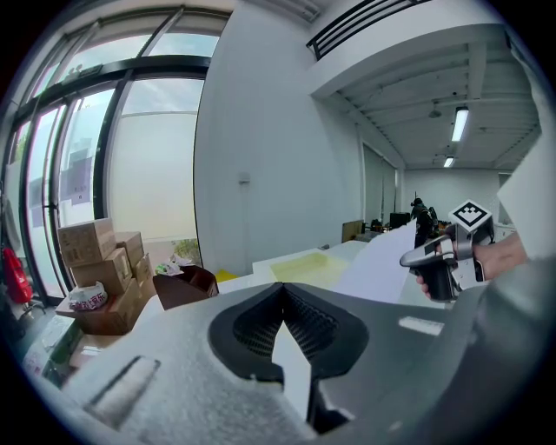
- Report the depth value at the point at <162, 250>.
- About 96.1 centimetres
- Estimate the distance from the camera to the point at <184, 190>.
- About 101.9 centimetres
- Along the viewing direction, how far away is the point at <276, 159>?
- About 110.5 centimetres
